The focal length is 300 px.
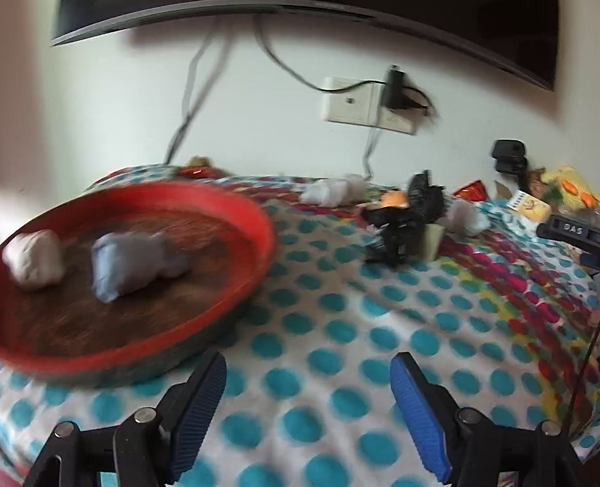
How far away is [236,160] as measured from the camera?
0.56 meters

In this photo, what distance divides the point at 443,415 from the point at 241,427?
0.12 meters

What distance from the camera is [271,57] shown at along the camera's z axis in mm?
466

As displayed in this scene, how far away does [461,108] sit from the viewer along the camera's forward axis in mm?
514

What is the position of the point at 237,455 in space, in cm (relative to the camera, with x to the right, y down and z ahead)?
(-3.4, 11.0, 12.7)

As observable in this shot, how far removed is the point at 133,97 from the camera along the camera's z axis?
18.57 inches

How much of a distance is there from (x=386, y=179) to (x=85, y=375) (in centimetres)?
58.6

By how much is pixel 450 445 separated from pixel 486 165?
26.92 inches

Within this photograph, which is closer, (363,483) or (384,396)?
(363,483)

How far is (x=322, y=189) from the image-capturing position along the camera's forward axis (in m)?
0.44

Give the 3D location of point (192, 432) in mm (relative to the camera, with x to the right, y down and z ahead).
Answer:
(-32, 54, 71)

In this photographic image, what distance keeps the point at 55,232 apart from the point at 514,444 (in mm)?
466

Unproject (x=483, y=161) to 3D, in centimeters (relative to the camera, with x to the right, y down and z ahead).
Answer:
(40.9, -19.6, 57.0)

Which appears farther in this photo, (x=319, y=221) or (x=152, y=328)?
(x=319, y=221)

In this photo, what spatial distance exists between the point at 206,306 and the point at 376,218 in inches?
7.18

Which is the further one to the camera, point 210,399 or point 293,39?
point 293,39

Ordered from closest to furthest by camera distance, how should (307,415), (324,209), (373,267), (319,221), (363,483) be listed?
1. (363,483)
2. (307,415)
3. (373,267)
4. (319,221)
5. (324,209)

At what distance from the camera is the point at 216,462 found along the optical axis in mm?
121

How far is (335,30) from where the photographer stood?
0.44m

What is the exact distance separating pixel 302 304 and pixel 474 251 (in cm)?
27.6

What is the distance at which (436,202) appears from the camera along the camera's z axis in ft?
1.01

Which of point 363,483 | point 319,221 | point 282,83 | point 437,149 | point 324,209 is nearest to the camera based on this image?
point 363,483

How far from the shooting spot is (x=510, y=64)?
380 mm
